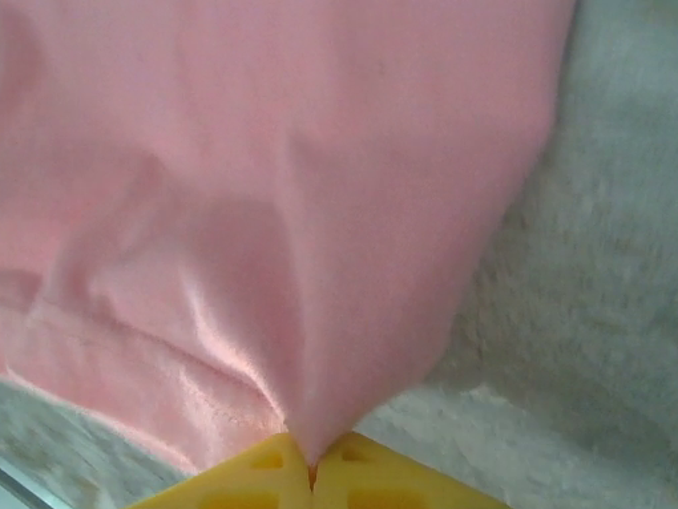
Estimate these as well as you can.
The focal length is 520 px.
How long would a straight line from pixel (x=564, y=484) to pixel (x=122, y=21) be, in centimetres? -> 17.5 centimetres
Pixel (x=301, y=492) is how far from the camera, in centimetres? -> 6.9 centimetres
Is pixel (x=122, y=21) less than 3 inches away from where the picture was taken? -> nope
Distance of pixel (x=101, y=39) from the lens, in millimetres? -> 164 millimetres
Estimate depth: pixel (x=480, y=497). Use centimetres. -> 6.8 centimetres
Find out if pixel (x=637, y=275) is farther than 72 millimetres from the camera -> yep
